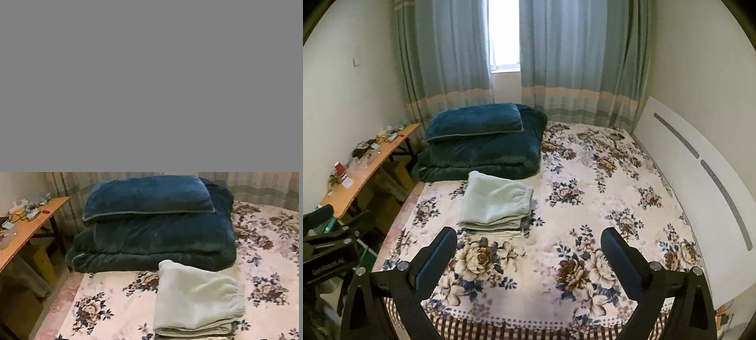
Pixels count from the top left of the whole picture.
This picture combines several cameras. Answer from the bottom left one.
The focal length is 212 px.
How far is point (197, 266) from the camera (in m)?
0.957
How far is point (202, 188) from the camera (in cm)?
102.9
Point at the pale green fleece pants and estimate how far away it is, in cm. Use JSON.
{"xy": [197, 301], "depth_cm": 64.8}
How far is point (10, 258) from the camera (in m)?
0.889
